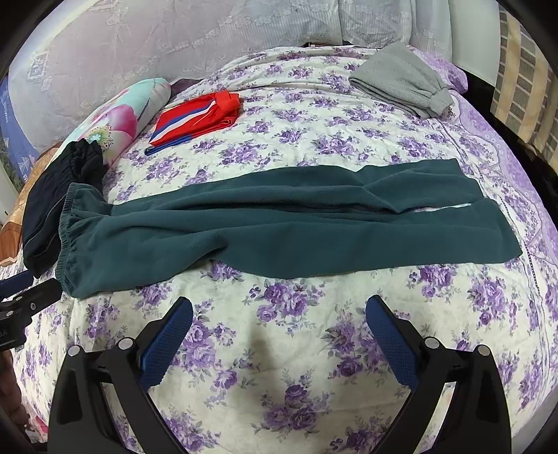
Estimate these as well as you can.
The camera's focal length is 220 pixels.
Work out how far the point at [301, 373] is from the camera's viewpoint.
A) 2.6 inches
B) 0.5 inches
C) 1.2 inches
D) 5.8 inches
D) 5.8 inches
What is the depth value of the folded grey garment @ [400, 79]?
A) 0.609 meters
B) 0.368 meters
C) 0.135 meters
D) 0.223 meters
B) 0.368 meters
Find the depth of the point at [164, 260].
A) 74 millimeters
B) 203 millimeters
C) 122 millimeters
B) 203 millimeters
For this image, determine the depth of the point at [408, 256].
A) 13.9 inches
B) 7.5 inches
B) 7.5 inches
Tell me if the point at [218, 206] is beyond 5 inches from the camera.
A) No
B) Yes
B) Yes
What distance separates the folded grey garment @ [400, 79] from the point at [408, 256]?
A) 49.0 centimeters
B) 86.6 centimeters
A) 49.0 centimeters
